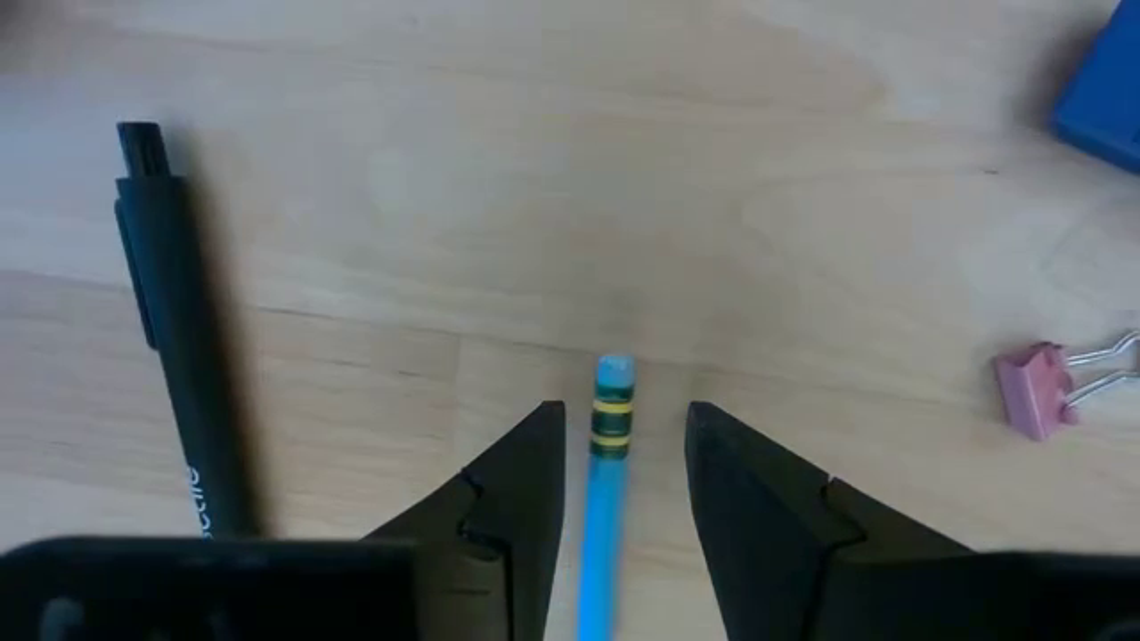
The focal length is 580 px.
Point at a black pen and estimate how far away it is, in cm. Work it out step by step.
Pixel: (170, 339)
Opposite edges: (146, 338), (216, 323)
Apparent size = √((216 - 146)² + (338 - 323)²) = 72 px
Actual size ≈ 1.3 cm
Depth = focal length · actual size / apparent size = 580 · 1.3 / 72 = 10.5 cm
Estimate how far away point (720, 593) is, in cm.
8.8
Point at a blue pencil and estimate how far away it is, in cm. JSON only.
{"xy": [606, 490], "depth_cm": 11.6}
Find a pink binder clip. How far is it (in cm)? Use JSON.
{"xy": [1032, 387], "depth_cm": 10.4}
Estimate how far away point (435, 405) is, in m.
0.118
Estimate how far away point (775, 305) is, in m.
0.107
